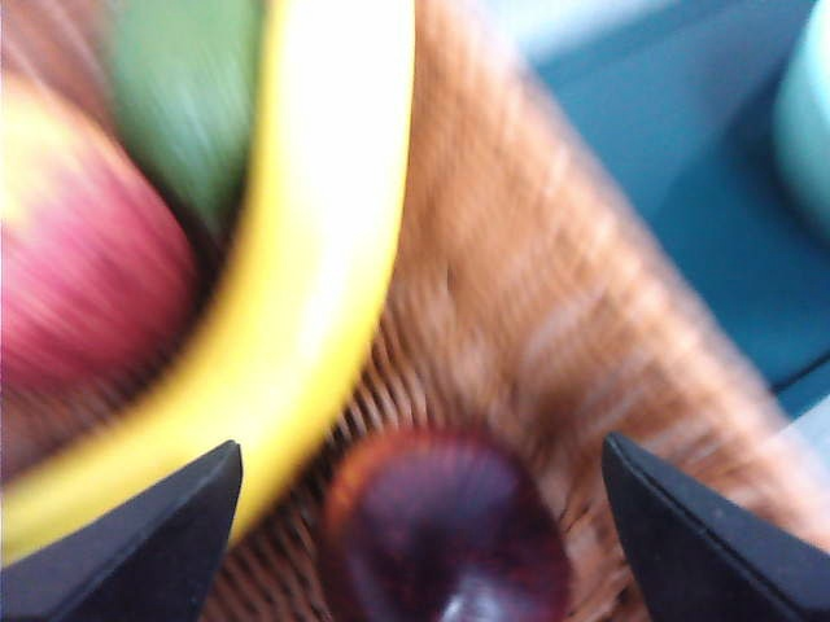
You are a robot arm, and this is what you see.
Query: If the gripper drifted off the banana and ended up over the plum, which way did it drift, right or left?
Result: Right.
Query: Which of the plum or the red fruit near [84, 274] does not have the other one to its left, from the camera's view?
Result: The red fruit.
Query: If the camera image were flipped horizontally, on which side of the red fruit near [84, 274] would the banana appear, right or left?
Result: Left.
